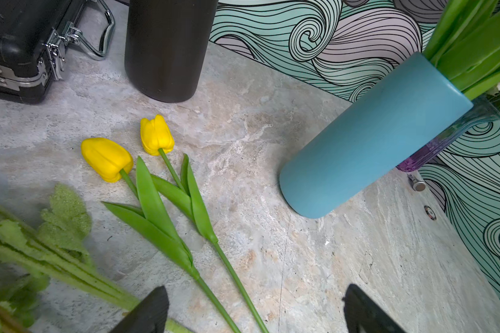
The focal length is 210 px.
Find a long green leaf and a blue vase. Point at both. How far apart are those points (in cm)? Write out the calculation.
Long green leaf: pixel (171, 247), depth ≈ 20.2 cm
Blue vase: pixel (411, 106), depth ≈ 19.2 cm
Difference across the image ≈ 26.2 cm
Depth difference = 20.2 − 19.2 = 1.0 cm
Straight-line distance = √(difference across the image² + depth difference²) = √(26.2² + 1.0²) = 26.2 cm
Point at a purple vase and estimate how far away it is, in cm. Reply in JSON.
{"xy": [484, 112], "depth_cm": 45.4}
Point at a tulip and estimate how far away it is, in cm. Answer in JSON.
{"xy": [106, 155], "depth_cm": 20.1}
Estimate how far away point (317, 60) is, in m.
0.602
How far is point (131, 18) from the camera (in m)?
0.240
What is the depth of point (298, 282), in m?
0.267
